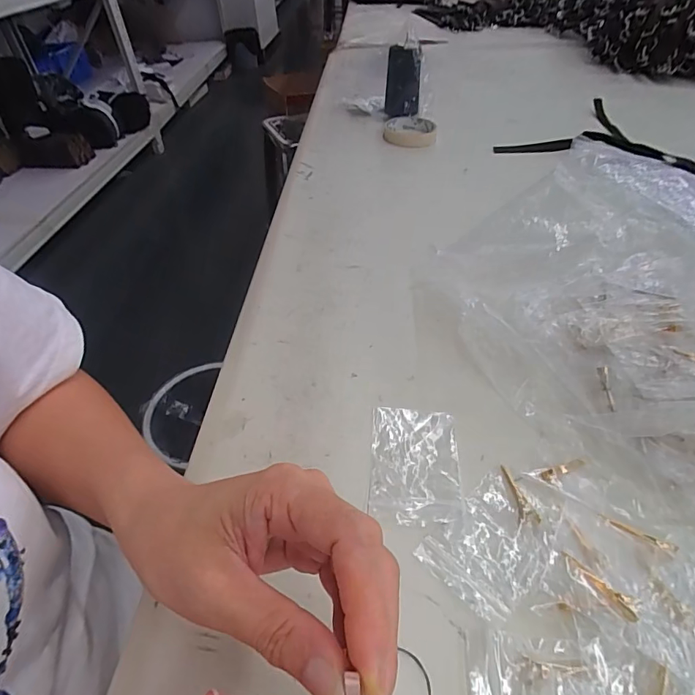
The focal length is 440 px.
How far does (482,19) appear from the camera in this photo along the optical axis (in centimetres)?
140.8

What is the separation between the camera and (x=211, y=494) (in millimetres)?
189

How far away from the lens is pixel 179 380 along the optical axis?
1.010 m

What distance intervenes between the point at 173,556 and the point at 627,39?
1371 mm

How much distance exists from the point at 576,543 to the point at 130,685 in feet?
0.842

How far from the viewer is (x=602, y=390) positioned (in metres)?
0.346

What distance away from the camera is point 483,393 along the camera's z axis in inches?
13.89

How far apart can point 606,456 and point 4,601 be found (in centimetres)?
36.3

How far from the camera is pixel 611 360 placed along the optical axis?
1.166 ft

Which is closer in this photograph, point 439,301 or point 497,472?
point 497,472

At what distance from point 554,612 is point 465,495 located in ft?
0.256

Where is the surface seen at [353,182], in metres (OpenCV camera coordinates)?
(0.009, -0.239, 0.640)

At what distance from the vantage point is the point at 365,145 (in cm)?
75.4

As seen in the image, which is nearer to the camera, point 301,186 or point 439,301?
point 439,301

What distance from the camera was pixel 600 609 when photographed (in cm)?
23.7

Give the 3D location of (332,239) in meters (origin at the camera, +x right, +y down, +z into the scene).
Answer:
(-0.018, -0.127, 0.519)

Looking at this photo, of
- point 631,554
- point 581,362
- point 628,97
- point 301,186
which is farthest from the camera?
point 628,97

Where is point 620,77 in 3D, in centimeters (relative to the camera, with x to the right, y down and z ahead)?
(62.1, -61.5, 101.0)

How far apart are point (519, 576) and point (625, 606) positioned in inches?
2.09

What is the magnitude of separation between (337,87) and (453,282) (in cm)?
70.2

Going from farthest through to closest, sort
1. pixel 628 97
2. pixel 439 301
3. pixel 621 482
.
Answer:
pixel 628 97, pixel 439 301, pixel 621 482

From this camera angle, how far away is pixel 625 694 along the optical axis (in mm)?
215
